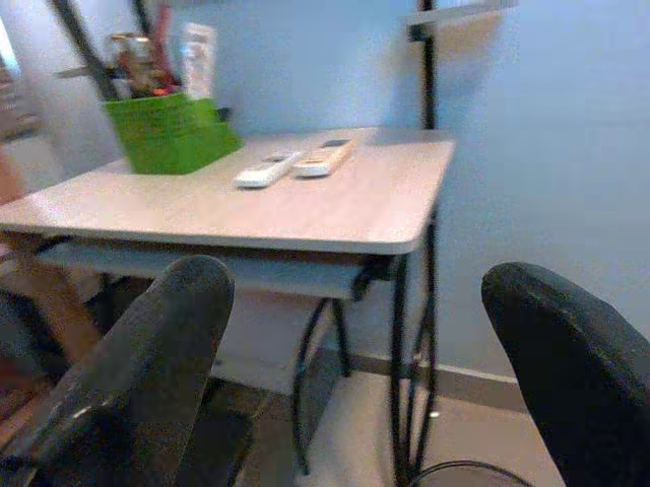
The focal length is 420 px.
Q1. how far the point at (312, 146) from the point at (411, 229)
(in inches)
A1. 14.8 in

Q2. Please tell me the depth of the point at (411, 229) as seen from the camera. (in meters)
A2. 0.393 m

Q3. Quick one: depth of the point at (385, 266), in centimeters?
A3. 46.5 cm

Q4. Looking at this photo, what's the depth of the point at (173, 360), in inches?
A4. 2.7 in

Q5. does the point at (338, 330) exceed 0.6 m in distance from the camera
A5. yes

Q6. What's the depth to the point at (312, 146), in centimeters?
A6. 71.8 cm

